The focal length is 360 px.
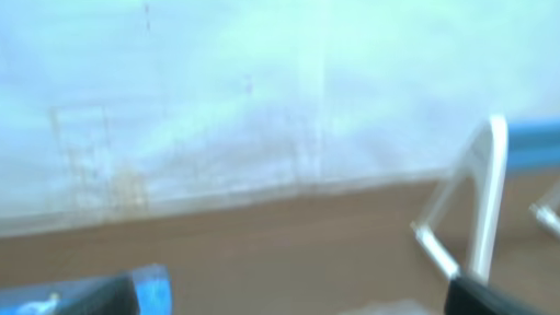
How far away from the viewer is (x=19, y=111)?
0.586 meters

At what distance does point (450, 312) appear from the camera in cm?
8.5

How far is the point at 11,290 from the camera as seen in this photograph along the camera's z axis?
539mm

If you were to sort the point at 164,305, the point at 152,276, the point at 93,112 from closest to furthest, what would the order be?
the point at 164,305 → the point at 152,276 → the point at 93,112

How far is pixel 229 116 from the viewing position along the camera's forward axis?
0.677 meters

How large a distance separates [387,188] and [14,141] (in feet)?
2.389

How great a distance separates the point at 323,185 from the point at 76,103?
511 mm

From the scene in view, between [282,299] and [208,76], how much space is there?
397 millimetres

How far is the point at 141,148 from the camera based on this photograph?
667 millimetres

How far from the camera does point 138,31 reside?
22.63 inches

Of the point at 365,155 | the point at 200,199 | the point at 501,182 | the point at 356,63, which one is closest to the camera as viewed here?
the point at 501,182

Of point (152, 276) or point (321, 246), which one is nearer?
point (152, 276)

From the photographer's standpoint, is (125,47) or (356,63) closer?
(125,47)

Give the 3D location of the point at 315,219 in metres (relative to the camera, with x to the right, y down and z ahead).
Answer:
(0.070, 0.124, 0.706)

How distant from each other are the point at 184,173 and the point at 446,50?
1.922 feet

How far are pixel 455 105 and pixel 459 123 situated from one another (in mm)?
50

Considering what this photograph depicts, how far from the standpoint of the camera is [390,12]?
0.659 m

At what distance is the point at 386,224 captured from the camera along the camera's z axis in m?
0.697

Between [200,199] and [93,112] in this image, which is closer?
[93,112]

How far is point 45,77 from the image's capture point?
0.572 m

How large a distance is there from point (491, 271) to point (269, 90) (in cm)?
50.9

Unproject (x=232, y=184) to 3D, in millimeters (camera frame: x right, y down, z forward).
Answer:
(-99, 57, 750)

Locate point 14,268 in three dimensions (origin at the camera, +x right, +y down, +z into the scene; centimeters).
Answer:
(-43.5, 18.3, 57.7)
